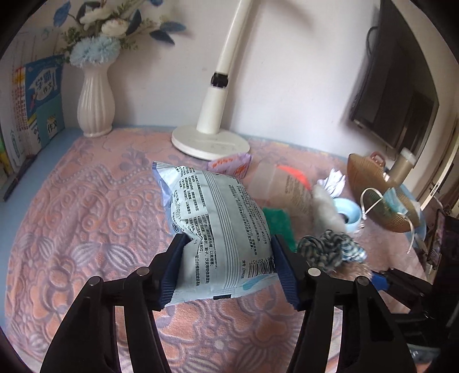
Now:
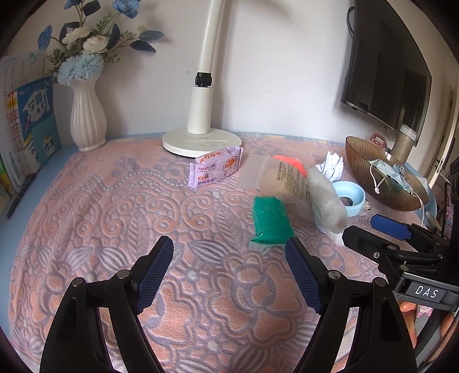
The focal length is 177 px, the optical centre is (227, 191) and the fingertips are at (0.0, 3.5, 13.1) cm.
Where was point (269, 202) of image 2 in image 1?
[277, 215]
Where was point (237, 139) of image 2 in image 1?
[245, 144]
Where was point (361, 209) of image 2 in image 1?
[356, 226]
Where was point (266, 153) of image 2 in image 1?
[272, 161]
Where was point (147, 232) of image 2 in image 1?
[157, 232]
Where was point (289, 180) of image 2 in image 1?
[295, 194]
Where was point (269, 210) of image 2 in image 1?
[276, 222]
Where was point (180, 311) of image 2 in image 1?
[190, 312]
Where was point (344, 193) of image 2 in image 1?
[342, 210]
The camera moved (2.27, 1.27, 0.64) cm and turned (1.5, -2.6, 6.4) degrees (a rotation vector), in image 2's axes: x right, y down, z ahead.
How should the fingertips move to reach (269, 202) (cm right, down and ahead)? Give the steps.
Same point in image 1: (277, 215)
Lens distortion: small
Corrected for the turn = (277, 215) rotated by (-1.5, 2.6, -6.4) degrees = (289, 214)
Parallax in x = 289 - 269 = 20 px
Pixels from centre = 289 - 227 = 62 px
Depth = (focal length * move right - pixels from centre * move ahead) / parallax = (177 * 2.27 - 62 * 0.64) / 20 = (401.79 - 39.68) / 20 = 362.11 / 20 = 18.1 cm
Right of the camera = (x - centre x) * depth / focal length = (269 - 227) * 18.1 / 177 = 4.3 cm
Down from the camera = (y - centre y) * depth / focal length = (202 - 191) * 18.1 / 177 = 1.1 cm
Offset = (right, down, depth) - fingertips = (4.3, 1.1, 18.1) - (0.0, 3.5, 13.1) = (4.3, -2.4, 5.0) cm
Between the fingers? no
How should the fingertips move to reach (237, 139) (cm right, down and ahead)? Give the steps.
Same point in image 1: (245, 144)
Lens distortion: small
Corrected for the turn = (245, 144) rotated by (-1.5, 2.6, -6.4) degrees = (248, 147)
Parallax in x = 248 - 237 = 11 px
Pixels from centre = 248 - 227 = 21 px
Depth = (focal length * move right - pixels from centre * move ahead) / parallax = (177 * 2.27 - 21 * 0.64) / 11 = (401.79 - 13.44) / 11 = 388.35 / 11 = 35.3 cm
Right of the camera ≈ 2.0 cm
Down from the camera ≈ -10.8 cm
Offset = (right, down, depth) - fingertips = (2.0, -10.8, 35.3) - (0.0, 3.5, 13.1) = (2.0, -14.3, 22.2) cm
Between the fingers? no
